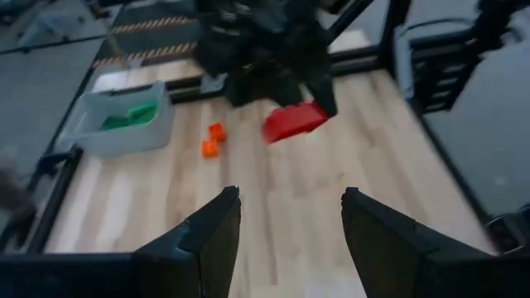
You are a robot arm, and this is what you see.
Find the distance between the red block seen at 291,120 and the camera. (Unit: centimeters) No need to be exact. 25
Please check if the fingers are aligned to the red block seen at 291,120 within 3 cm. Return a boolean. True
